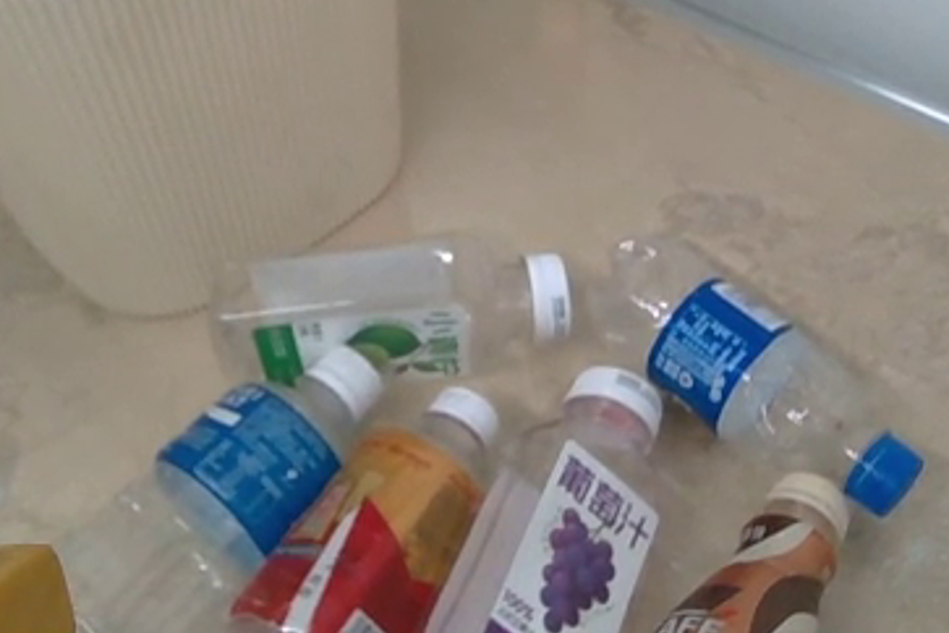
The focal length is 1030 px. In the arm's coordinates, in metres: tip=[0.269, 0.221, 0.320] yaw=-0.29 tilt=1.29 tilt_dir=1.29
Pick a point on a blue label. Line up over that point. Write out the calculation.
Blue label: pixel (717, 333)
Spot straight below the gripper: below the picture
Gap right in the picture ~ 0.079 m
Gap up in the picture ~ 0.240 m
Picture right, in the arm's axes = (cos(yaw), sin(yaw)) = (cos(-0.29), sin(-0.29)) = (0.958, -0.286)
Picture up, in the arm's axes = (-sin(yaw), cos(yaw)) = (0.286, 0.958)
Move = gap right * picture right + gap up * picture up = 0.079 * (0.958, -0.286) + 0.240 * (0.286, 0.958) = (0.144, 0.207) m
New position = tip + move = (0.269, 0.221) + (0.144, 0.207) = (0.413, 0.428) m
Distance to move = sqrt(0.144**2 + 0.207**2) = 0.252 m
Lined up before moving (within 0.02 m)? 0.252 >= 0.02, so no
